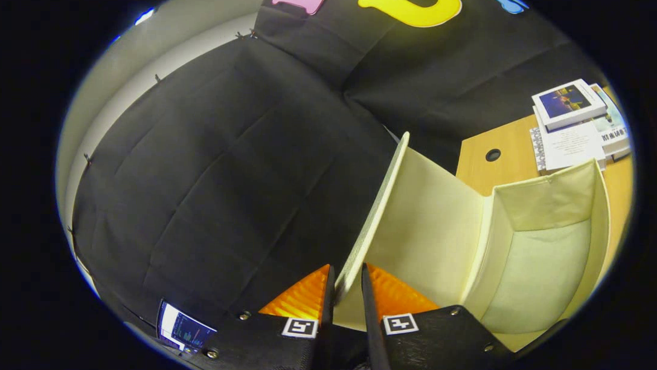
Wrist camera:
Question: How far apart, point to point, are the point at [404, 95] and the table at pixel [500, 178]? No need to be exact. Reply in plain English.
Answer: They're about 531 mm apart.

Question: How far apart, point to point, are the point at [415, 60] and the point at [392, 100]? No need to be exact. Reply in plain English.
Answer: They're about 246 mm apart.

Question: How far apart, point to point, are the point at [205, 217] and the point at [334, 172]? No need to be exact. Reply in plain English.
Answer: They're about 477 mm apart.

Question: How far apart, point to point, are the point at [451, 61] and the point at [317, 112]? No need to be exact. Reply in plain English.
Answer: They're about 557 mm apart.

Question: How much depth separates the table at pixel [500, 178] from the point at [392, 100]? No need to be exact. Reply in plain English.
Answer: About 356 mm further away.

